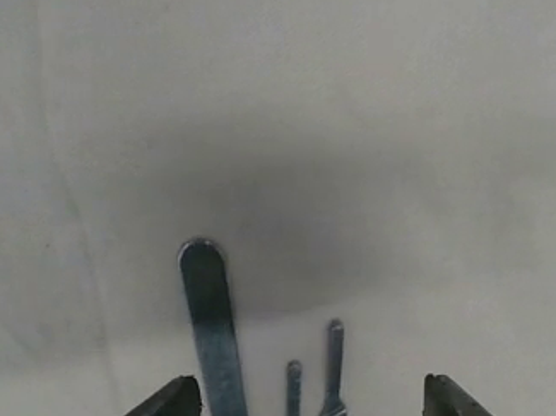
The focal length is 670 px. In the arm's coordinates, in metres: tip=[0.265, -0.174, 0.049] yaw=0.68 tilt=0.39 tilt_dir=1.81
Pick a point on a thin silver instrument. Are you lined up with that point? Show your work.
Thin silver instrument: at (199, 255)
Spot straight below the gripper: (295, 308)
Offset right in the picture ≈ -0.023 m
Offset up in the picture ≈ 0.017 m
Picture right, in the arm's axes = (cos(yaw), sin(yaw)) = (cos(0.68), sin(0.68)) = (0.778, 0.629)
Picture up, in the arm's axes = (-sin(yaw), cos(yaw)) = (-0.629, 0.778)
Move = offset right × picture right + offset up × picture up = -0.023 × (0.778, 0.629) + 0.017 × (-0.629, 0.778) = (-0.029, -0.001) m
New position = tip + move = (0.265, -0.174) + (-0.029, -0.001) = (0.236, -0.175) m
Length of the move = √((-0.029)² + (-0.001)²) = 0.029 m
Lined up (within 0.02 m)? 0.029 ≥ 0.02, so no
